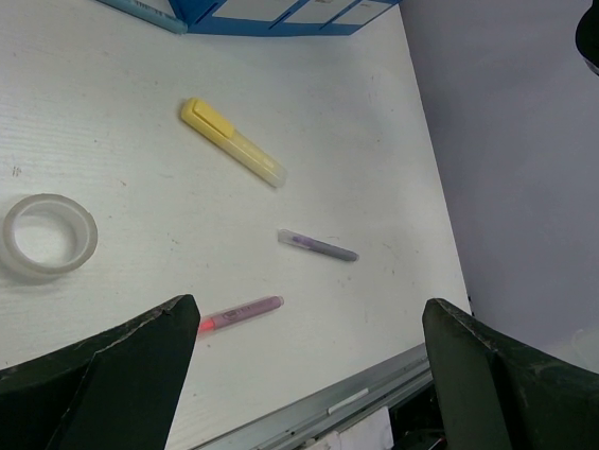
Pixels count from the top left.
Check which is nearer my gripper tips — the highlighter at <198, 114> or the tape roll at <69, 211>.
The tape roll.
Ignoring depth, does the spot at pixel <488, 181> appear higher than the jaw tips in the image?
Yes.
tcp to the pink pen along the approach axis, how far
4.1 inches forward.
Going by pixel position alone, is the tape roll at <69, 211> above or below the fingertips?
The tape roll at <69, 211> appears above the fingertips in the image.
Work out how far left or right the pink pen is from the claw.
From here, 2.8 inches to the left.
